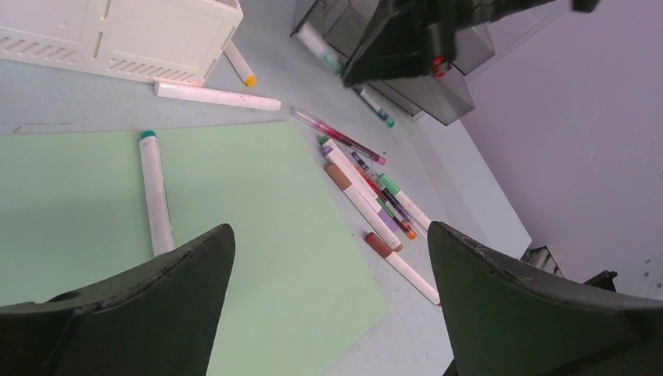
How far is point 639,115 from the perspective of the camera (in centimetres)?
59.5

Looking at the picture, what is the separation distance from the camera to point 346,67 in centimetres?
31.8

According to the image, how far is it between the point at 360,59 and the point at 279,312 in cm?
22.5

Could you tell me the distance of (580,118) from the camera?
64.9cm

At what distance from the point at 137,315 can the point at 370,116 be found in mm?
446

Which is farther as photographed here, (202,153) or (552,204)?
(552,204)

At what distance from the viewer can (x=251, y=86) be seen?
349mm

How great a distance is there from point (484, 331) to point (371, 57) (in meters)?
0.259

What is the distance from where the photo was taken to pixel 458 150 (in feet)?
2.148

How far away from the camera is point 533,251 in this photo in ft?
2.286

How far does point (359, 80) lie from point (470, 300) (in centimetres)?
25.7

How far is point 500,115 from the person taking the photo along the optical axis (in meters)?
0.737

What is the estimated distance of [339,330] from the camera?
0.279 metres

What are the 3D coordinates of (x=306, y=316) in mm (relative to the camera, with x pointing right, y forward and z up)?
(-21, 265, -101)

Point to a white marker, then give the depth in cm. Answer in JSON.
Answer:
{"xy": [155, 192], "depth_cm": 22.3}

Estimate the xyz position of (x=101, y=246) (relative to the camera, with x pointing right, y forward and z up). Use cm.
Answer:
(-13.6, 19.6, -3.3)

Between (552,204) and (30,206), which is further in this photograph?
(552,204)

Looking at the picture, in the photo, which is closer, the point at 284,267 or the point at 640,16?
the point at 284,267
